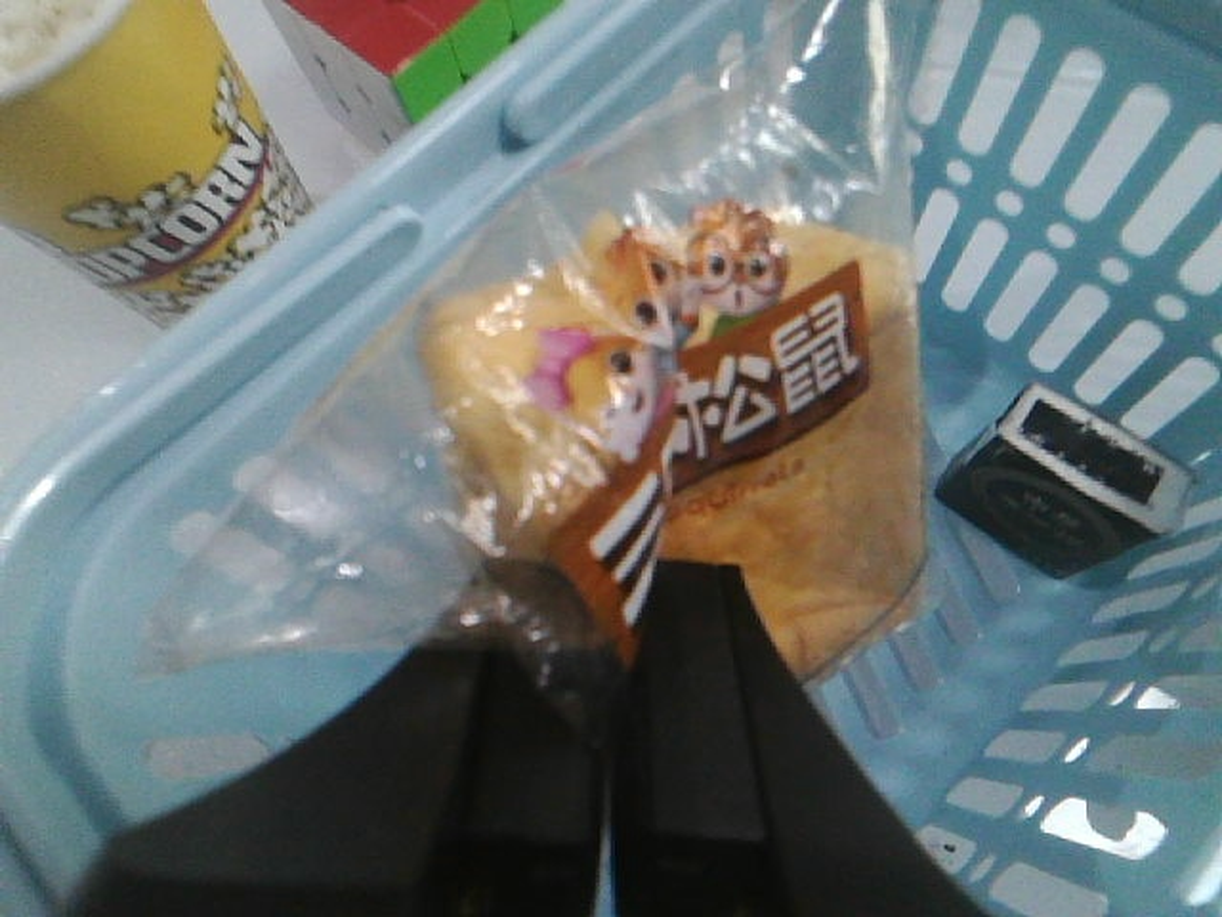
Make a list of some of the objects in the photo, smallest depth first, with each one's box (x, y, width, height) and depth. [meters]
- blue plastic basket: [0, 0, 1222, 917]; 0.240 m
- black small box: [936, 384, 255, 195]; 0.279 m
- yellow popcorn can: [0, 0, 309, 327]; 0.297 m

